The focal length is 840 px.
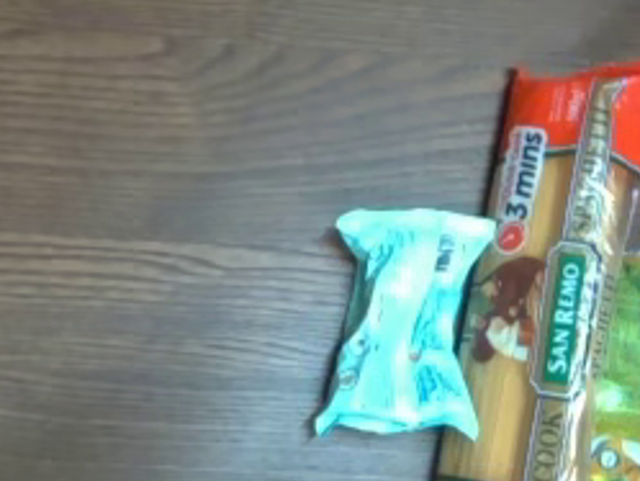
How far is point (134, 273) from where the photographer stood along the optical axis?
454mm

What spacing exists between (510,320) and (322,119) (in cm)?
15.8

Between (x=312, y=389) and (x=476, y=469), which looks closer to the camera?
(x=476, y=469)

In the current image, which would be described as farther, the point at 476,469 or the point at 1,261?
the point at 1,261

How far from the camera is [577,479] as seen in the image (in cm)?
39.6

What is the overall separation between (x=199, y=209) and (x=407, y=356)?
0.142m

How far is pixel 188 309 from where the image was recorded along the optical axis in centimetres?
45.1

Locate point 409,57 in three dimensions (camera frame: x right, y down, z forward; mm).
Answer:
(53, -109, 505)

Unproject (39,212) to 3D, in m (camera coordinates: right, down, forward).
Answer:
(-0.154, -0.015, 0.457)

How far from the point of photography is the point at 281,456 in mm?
437

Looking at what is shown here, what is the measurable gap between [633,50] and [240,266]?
279 millimetres

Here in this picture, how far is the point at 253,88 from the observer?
0.489m

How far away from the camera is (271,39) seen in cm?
49.8

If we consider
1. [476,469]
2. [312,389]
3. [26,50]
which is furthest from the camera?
[26,50]

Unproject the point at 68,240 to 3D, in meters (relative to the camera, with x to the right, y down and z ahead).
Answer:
(-0.138, 0.000, 0.455)

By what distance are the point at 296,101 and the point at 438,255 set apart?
0.414 feet

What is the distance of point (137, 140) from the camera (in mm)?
473

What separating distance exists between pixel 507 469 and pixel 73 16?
0.348m

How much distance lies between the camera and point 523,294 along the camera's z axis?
432mm

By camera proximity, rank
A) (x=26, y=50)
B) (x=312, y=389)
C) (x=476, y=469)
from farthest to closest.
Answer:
(x=26, y=50) > (x=312, y=389) > (x=476, y=469)

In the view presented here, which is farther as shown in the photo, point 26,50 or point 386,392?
point 26,50

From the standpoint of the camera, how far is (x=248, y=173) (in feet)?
1.558

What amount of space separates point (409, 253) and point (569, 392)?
10.5cm
